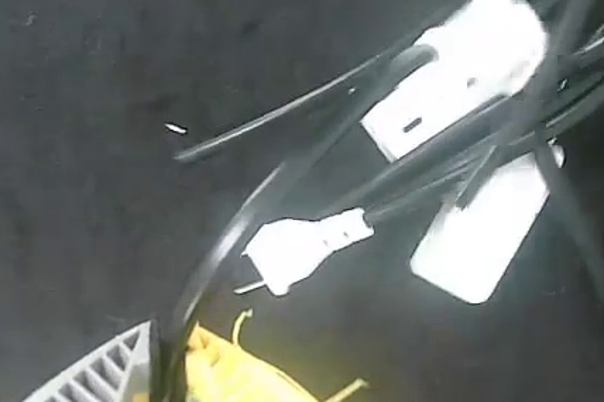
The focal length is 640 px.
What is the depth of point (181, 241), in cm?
22.2
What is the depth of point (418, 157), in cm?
18.6
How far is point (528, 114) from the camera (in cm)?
16.4
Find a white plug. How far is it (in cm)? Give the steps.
Location: (301, 251)
Edges: (257, 271), (346, 210)
Size in pixels = sqrt((346 - 257)^2 + (271 - 210)^2) = 108 px
Real size ≈ 3.5 cm
Distance = focal length * real size / size in pixels = 640 * 3.5 / 108 = 20.7 cm
